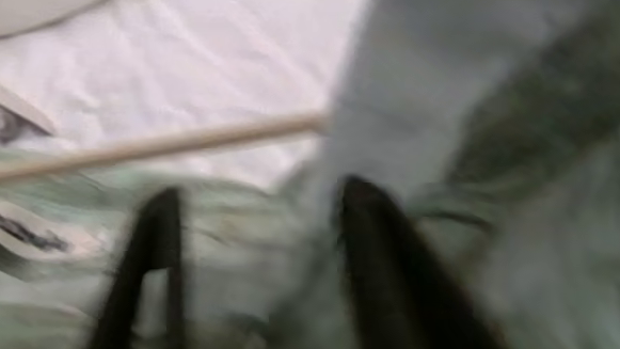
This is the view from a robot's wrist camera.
Give the 3D distance separating pixel (x=40, y=67) and pixel (x=232, y=61). No need to be exact.
22 centimeters.
Give the 3D distance separating pixel (x=49, y=56) and pixel (x=261, y=25). No need to be exact.
24 centimeters.
Give the 3D distance separating pixel (x=229, y=109) and pixel (x=305, y=32). No need to be exact.
15 centimeters.
Pixel (x=261, y=25) is further than pixel (x=229, y=109) by how much? No need to be exact.
12 centimeters.
Need depth of pixel (x=40, y=67) from the camera. No need to be exact.
74 centimeters.
